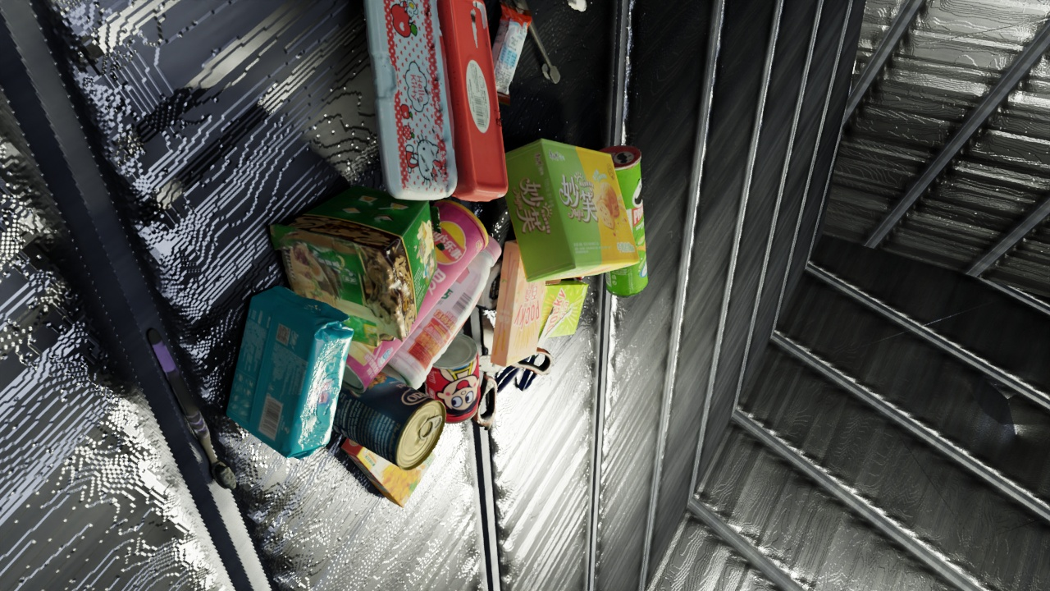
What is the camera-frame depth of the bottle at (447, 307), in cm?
82.9
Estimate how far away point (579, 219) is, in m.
0.915
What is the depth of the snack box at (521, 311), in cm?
95.2
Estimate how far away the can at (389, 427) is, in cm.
75.7
